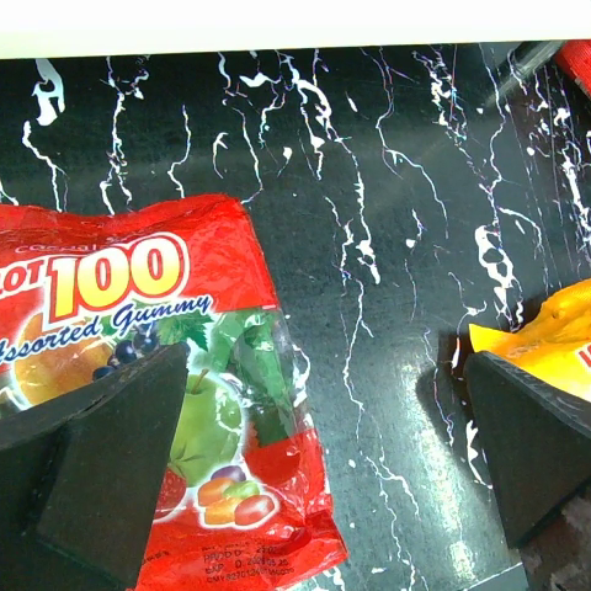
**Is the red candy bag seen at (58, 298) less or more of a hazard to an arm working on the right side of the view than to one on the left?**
Less

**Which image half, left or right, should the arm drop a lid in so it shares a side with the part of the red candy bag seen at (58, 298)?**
Left

